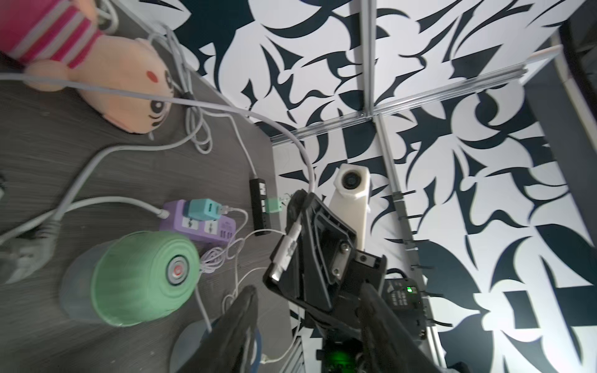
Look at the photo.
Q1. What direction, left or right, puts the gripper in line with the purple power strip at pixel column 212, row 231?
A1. left

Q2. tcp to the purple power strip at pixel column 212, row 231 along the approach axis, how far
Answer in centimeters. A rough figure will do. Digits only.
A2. 26

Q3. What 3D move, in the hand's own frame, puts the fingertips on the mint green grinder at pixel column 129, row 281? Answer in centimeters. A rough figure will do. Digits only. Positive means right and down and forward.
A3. -16, 8, 7

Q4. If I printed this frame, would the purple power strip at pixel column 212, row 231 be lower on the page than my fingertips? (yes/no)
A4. no

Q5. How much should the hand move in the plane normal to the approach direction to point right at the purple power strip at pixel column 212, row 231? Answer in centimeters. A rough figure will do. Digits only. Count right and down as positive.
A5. -18, 18

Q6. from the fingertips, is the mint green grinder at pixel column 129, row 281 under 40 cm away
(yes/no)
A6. yes

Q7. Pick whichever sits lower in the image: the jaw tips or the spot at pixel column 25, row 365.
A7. the spot at pixel column 25, row 365

